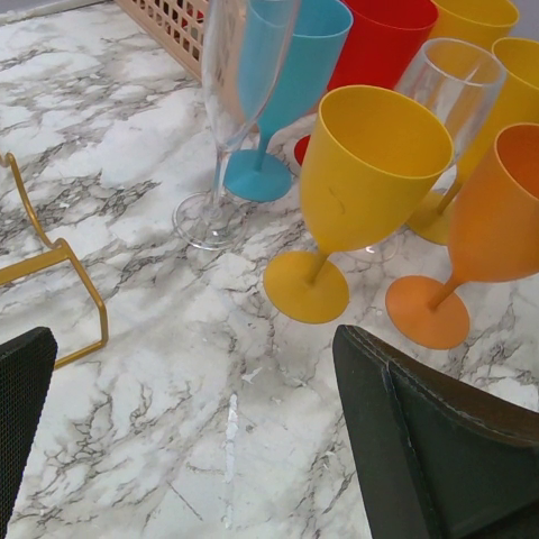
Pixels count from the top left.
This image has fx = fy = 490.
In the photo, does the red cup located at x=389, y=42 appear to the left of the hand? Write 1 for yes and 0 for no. 0
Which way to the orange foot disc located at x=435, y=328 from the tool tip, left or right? Right.
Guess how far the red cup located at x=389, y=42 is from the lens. 37.9 cm.
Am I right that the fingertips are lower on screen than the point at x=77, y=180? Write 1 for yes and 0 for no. 1.
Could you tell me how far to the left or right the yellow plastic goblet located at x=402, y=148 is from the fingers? Right by 13.2 cm.
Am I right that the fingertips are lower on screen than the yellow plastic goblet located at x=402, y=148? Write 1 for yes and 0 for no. 1.
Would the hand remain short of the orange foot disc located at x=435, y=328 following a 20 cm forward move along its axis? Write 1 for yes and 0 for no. 0
